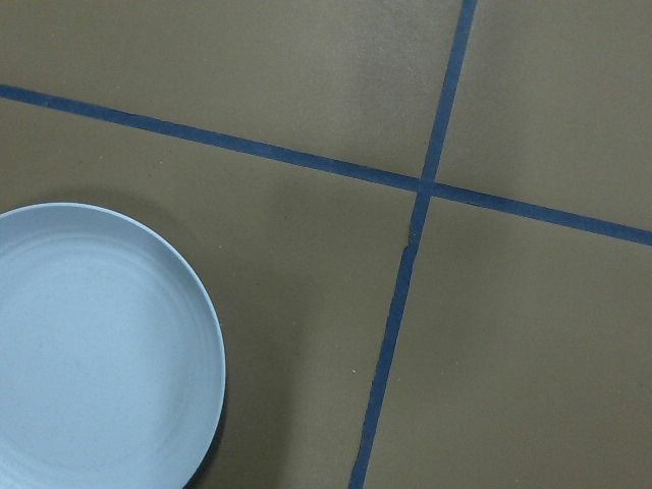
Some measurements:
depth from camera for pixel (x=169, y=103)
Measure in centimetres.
About 34.8 centimetres from the camera.
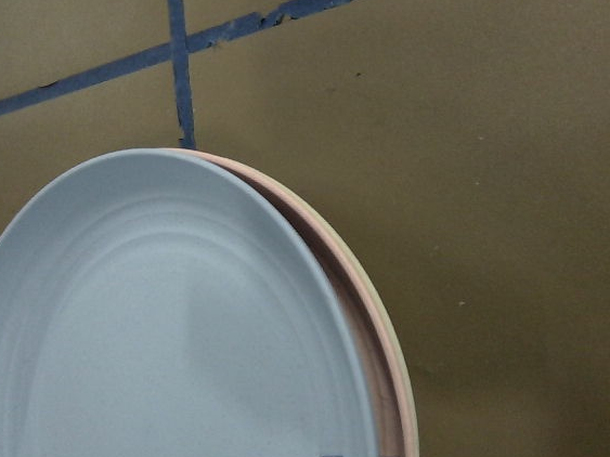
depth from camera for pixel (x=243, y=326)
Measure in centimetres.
About 19.9 centimetres from the camera.
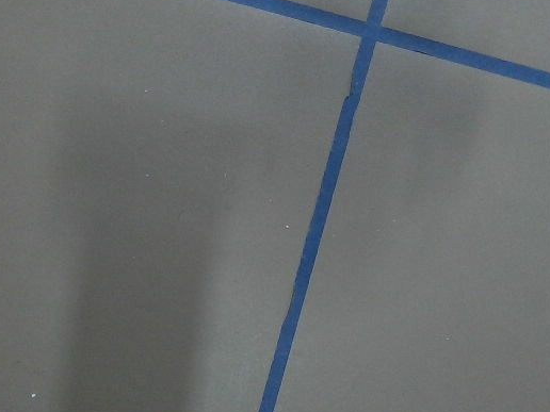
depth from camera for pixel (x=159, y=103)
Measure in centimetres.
About 33.0 centimetres from the camera.
